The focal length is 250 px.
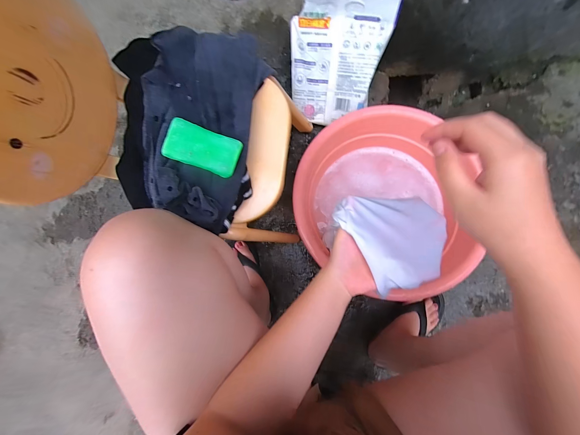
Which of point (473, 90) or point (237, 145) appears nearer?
point (237, 145)

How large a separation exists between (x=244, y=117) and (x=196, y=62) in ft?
0.320

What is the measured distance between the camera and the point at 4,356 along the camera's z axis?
64.7 centimetres

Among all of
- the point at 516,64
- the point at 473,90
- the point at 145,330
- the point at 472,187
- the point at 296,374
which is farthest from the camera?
the point at 473,90

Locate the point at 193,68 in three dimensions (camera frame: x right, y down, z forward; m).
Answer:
(-0.139, -0.213, 0.353)

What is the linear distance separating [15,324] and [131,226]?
28.28 inches

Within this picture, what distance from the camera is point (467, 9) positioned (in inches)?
21.56

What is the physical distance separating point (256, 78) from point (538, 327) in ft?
1.488

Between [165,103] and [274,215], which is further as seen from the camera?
[274,215]

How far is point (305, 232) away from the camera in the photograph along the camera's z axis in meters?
0.568

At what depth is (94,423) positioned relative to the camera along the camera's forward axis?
2.025 feet

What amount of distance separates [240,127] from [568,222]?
84.1 cm

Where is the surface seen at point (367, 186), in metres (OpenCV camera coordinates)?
(0.216, -0.087, 0.682)

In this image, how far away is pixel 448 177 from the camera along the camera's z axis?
207 mm

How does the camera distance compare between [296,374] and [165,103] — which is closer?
[296,374]

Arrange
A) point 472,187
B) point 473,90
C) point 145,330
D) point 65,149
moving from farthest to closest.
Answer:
point 473,90, point 65,149, point 145,330, point 472,187

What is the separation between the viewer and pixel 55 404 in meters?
0.624

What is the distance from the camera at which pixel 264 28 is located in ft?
2.210

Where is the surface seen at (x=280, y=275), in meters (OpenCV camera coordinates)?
(-0.026, 0.164, 0.694)

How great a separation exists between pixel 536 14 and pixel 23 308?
1.438m

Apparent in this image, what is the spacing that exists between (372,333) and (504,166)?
582mm

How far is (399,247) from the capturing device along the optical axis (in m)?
0.320

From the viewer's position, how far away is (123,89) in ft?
1.307
